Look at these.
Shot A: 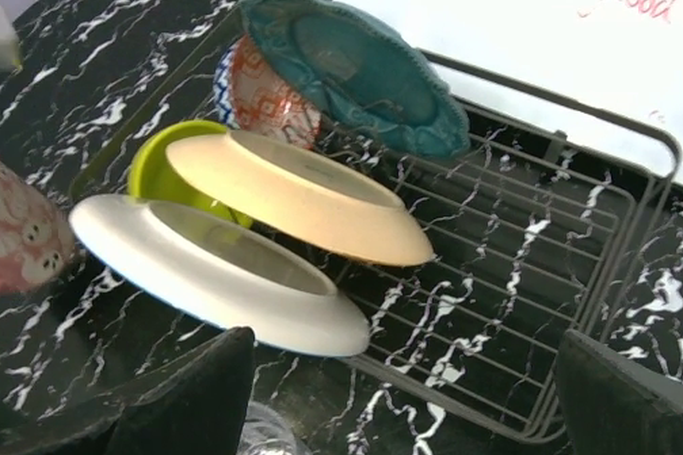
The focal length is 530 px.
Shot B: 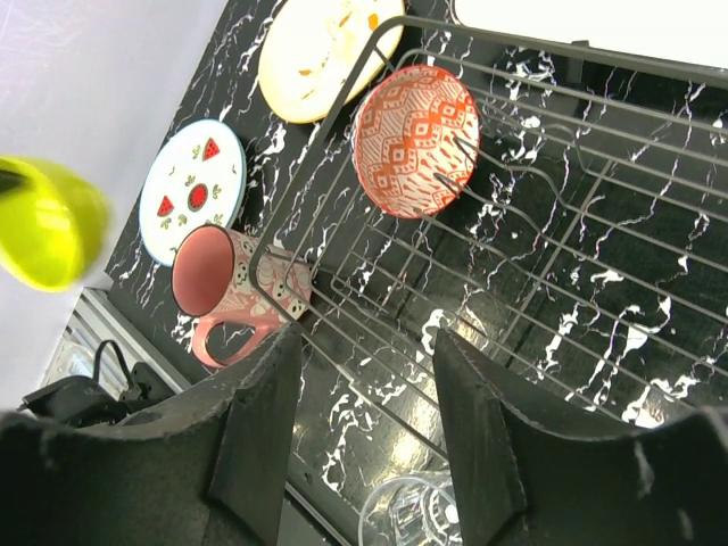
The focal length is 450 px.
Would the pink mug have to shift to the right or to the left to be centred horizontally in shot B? right
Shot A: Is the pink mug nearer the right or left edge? left
